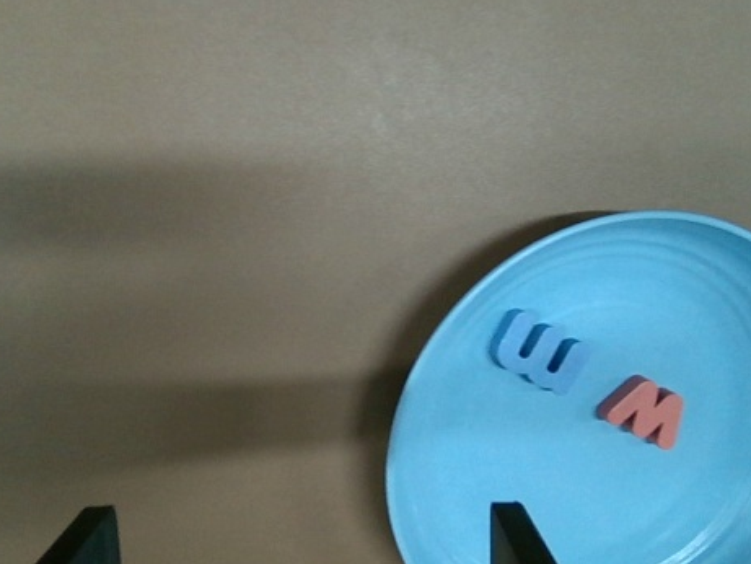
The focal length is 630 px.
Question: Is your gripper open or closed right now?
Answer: Open.

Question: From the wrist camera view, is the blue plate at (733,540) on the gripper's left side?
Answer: No

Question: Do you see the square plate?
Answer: I see a plate, but it's round.

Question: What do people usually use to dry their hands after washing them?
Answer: A towel.

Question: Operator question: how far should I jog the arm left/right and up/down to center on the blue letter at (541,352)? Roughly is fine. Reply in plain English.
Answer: Move 9 cm right and 2 cm up.

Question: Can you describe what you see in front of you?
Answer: I see a round blue plate on a plain brownish surface, partly cut off by the right edge of my view. Two small letter-shaped pieces lie on it, one periwinkle blue and one red. My dark gripper fingers show at the bottom, and soft shadows stretch across the surface on the left.

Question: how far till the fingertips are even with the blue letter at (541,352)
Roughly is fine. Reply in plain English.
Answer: 9 cm.

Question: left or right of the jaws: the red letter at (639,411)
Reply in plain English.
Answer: The answer is right.

